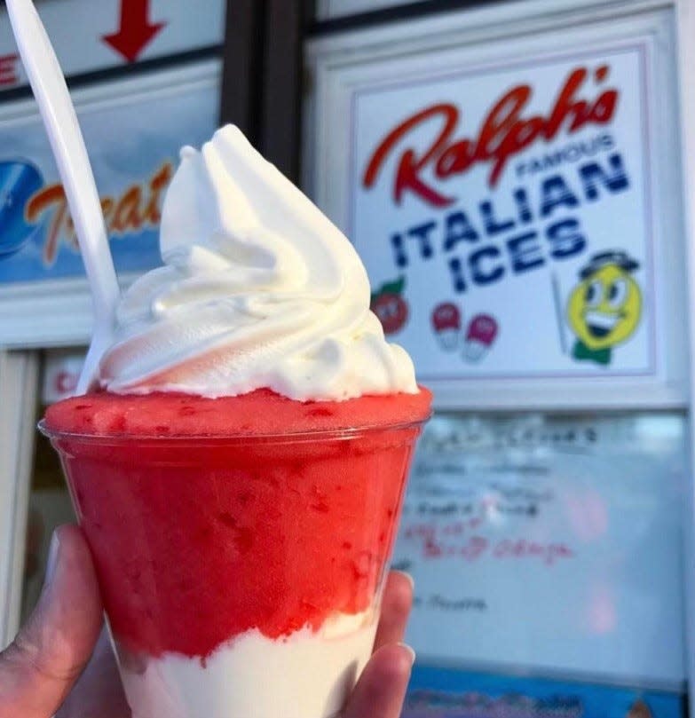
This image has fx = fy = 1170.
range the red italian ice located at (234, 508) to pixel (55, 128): 4.8 inches
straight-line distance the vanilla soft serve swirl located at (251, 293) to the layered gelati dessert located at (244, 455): 1.9 inches
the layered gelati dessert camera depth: 10.8 inches
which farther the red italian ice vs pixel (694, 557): pixel (694, 557)
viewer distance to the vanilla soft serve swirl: 11.9 inches
